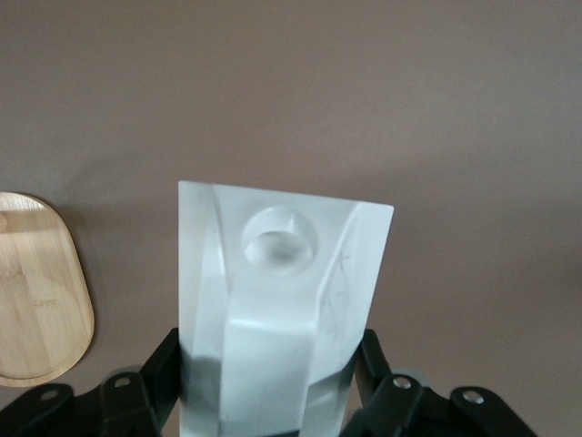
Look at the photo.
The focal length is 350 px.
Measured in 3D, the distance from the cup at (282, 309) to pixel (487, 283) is 520 millimetres.
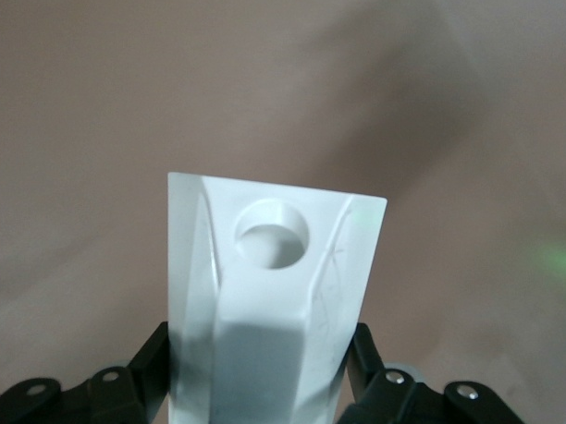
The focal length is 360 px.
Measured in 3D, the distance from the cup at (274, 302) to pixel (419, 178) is 548 millimetres.
